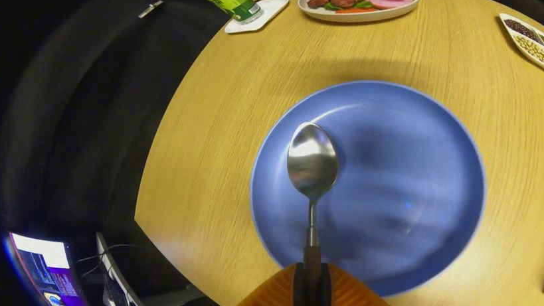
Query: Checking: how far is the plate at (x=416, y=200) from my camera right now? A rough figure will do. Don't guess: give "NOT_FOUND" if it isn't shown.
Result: Approximately 6 inches.
